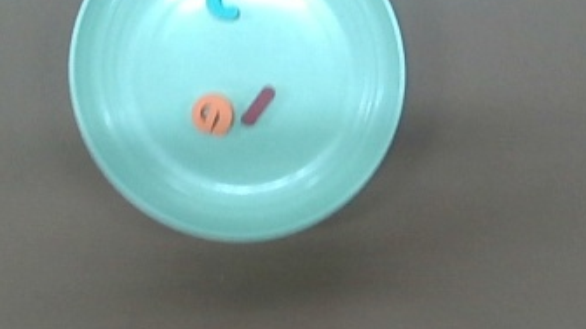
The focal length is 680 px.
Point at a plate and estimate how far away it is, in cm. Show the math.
Position in the image: (238, 46)
Edge pixels: (70, 71), (403, 71)
Apparent size = 403 - 70 = 333 px
Physical size ~ 19.5 cm
Distance = focal length * physical size / apparent size = 680 * 19.5 / 333 = 39.8 cm
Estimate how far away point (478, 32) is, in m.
0.414
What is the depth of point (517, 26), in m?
0.413
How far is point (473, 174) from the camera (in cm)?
43.5
